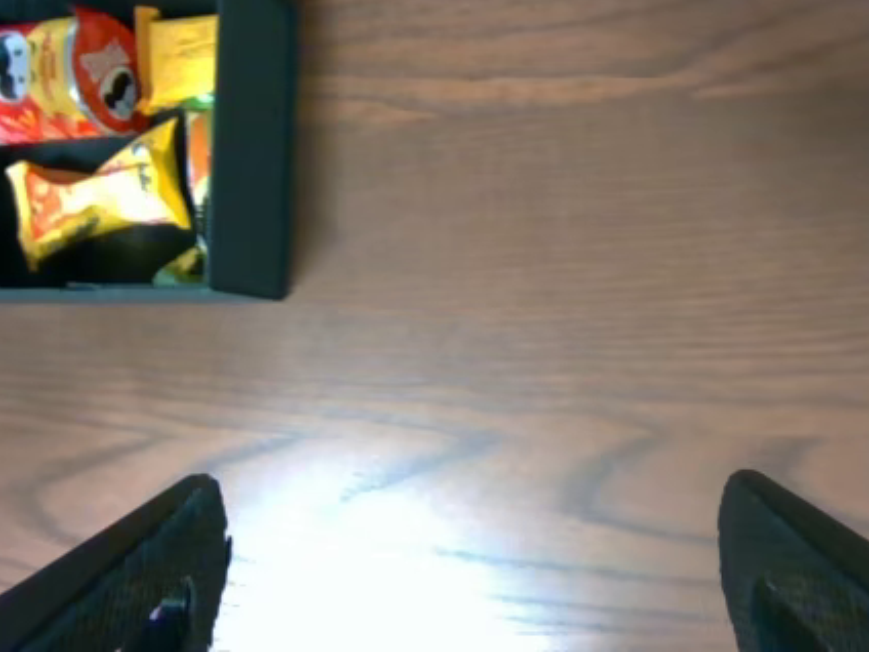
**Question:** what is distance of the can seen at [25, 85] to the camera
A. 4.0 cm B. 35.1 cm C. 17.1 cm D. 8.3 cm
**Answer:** B

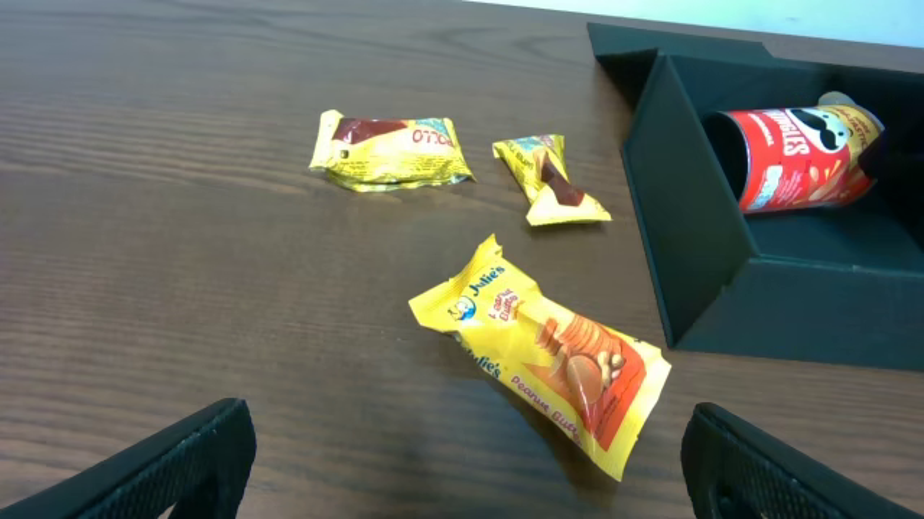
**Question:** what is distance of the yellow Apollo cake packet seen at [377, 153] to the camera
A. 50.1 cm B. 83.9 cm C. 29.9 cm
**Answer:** C

